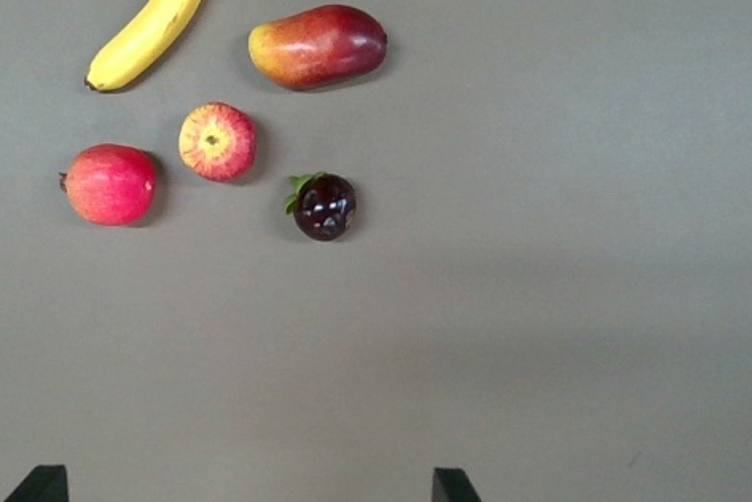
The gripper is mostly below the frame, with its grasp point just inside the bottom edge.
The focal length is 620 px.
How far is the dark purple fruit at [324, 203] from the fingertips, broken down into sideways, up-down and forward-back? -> 0.041 m right / 0.084 m up / 0.397 m forward.
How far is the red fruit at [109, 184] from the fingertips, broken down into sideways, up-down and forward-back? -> 0.149 m left / 0.101 m up / 0.390 m forward.
